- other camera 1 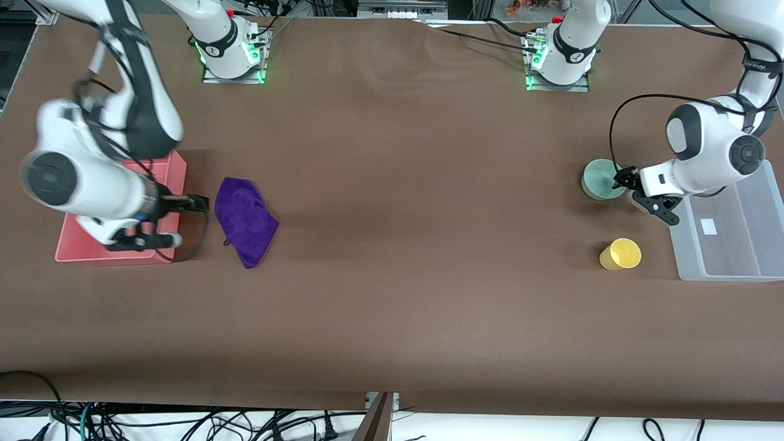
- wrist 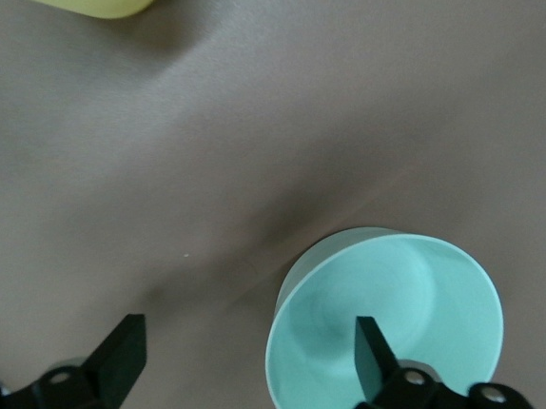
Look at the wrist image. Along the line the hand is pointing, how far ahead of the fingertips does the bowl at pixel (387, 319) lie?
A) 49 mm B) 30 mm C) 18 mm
A)
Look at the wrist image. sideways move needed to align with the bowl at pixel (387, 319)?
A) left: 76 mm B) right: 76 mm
B)
